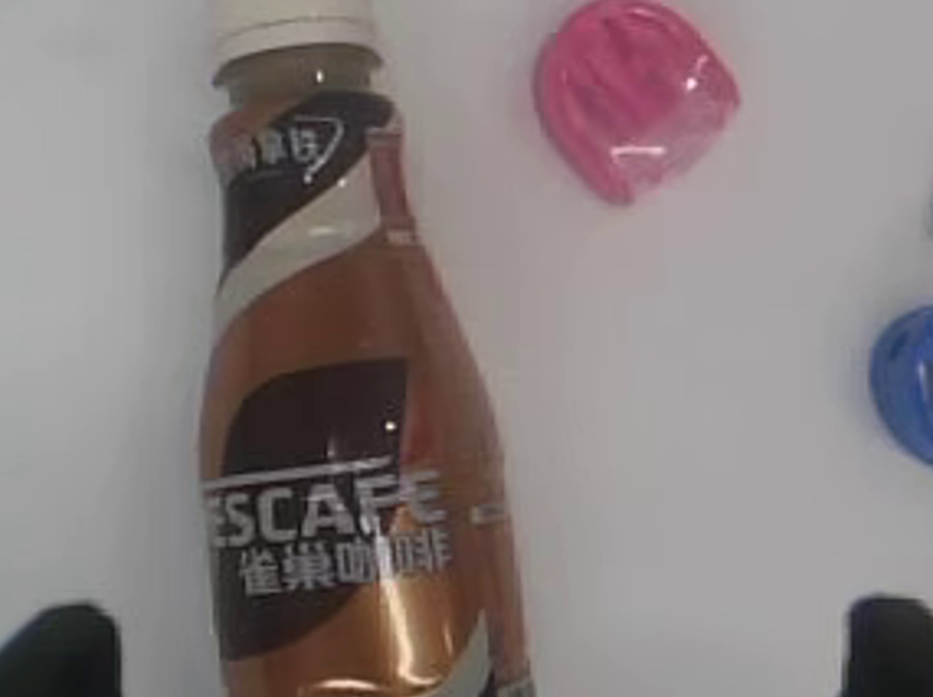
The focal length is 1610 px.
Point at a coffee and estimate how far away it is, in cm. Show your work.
Position in the image: (358, 548)
Edge pixels: (200, 428), (486, 393)
Size in pixels = √((486 - 200)² + (428 - 393)²) = 288 px
True size ≈ 5.3 cm
Distance = focal length · true size / size in pixels = 1610 · 5.3 / 288 = 29.6 cm
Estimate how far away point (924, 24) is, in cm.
36.6
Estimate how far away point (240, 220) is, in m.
0.301
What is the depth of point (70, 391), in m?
0.330
